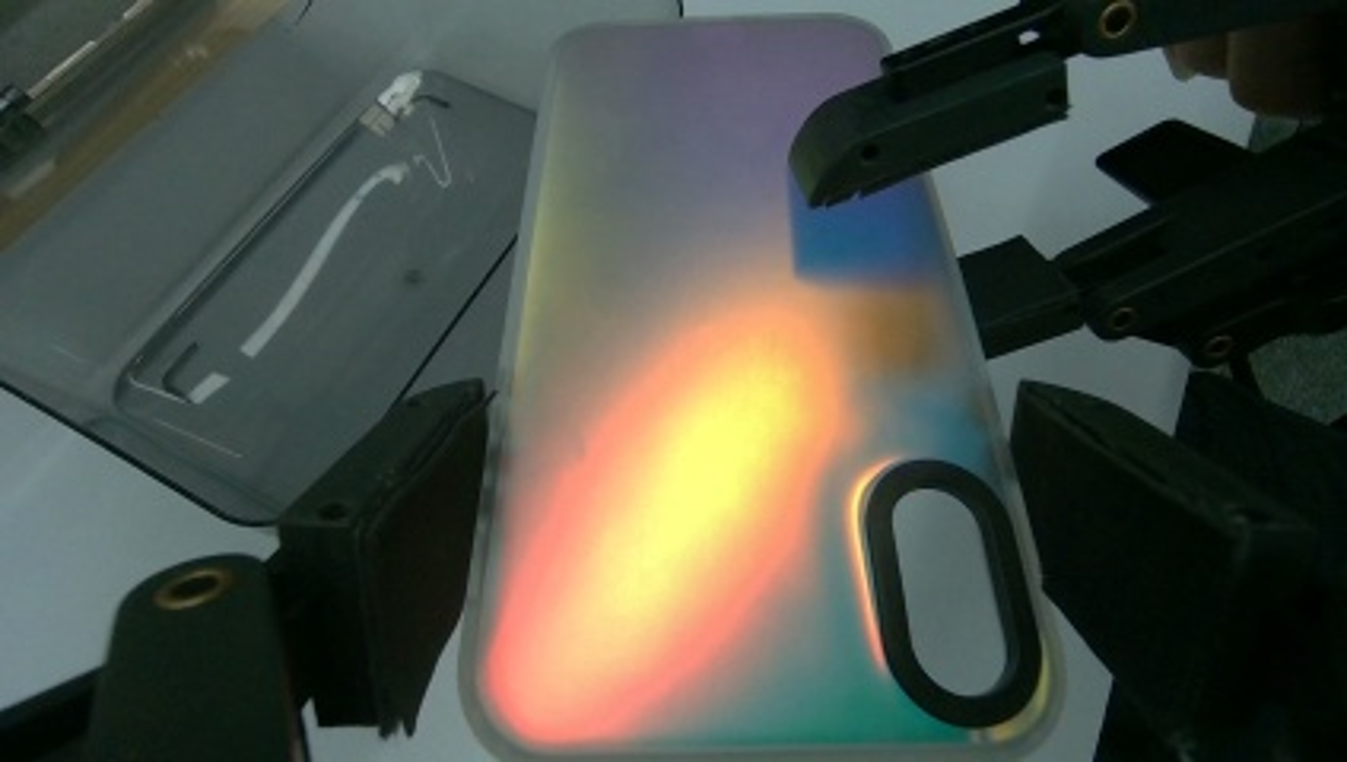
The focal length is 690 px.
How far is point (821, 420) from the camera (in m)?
0.087
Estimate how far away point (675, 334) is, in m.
0.095
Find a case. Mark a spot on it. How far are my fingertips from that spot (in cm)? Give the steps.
Where the fingertips would meet: at (733, 427), depth ≈ 11.4 cm
Case: at (754, 579), depth ≈ 7.8 cm
Ahead = object depth − fingertip depth = 7.8 − 11.4 = -3.6 cm
Right of the fingertips ≈ -0.1 cm
Down from the fingertips ≈ 1.5 cm
Total distance = √(ahead² + right² + down²) = √((-3.6)² + (-0.1)² + 1.5²) = 3.9 cm
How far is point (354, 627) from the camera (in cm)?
6.4
